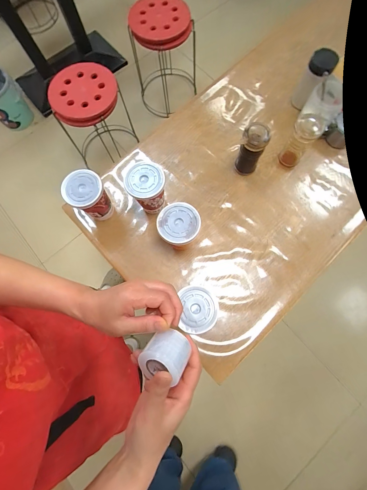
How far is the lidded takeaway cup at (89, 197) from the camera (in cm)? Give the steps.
Edges: (61, 196), (108, 196)
True size ≈ 11.1 cm
Size in pixels = 108 − 61 = 47 px
Focal length ≈ 240 px
Depth = focal length × true size / size in pixels = 240 × 11.1 / 47 = 56.7 cm
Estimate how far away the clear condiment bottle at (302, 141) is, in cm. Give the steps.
Edges: (316, 114), (288, 168)
True size ≈ 14.6 cm
Size in pixels = √((316 − 288)² + (168 − 114)²) = 61 px
Depth = focal length × true size / size in pixels = 240 × 14.6 / 61 = 57.4 cm
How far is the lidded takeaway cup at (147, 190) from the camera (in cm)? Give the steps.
Edges: (147, 162), (147, 213)
True size ≈ 12.0 cm
Size in pixels = 213 − 162 = 51 px
Depth = focal length × true size / size in pixels = 240 × 12.0 / 51 = 56.5 cm
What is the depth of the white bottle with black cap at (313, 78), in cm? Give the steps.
Edges: (331, 49), (295, 109)
True size ≈ 18.4 cm
Size in pixels = √((331 − 295)² + (109 − 49)²) = 70 px
Depth = focal length × true size / size in pixels = 240 × 18.4 / 70 = 63.1 cm
